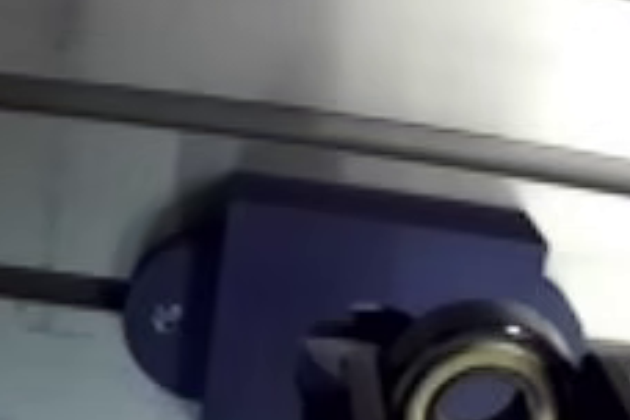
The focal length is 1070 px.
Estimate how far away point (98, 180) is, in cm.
25.8
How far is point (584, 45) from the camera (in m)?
0.247
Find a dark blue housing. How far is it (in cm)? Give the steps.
Location: (335, 277)
Edge pixels: (161, 384), (506, 209)
Apparent size = √((506 − 161)² + (384 − 209)²) = 387 px
Real size ≈ 9.7 cm
Depth = focal length × real size ÷ apparent size = 1070 × 9.7 ÷ 387 = 26.8 cm
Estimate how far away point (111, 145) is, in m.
0.255
